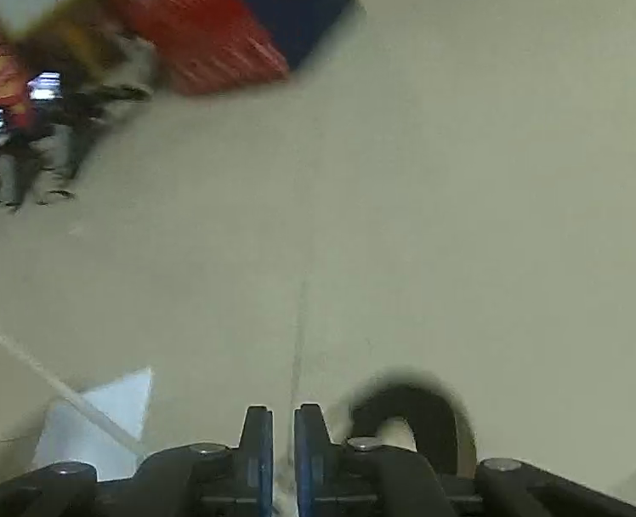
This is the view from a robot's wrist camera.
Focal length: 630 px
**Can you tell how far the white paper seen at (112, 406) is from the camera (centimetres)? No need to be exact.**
about 51 cm

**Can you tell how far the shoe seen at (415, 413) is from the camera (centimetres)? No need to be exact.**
about 36 cm

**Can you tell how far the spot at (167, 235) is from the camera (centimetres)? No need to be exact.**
about 66 cm

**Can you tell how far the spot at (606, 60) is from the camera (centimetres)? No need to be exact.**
about 49 cm

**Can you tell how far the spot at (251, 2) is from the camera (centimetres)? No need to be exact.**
about 68 cm

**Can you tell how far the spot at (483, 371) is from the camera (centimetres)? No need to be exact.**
about 36 cm

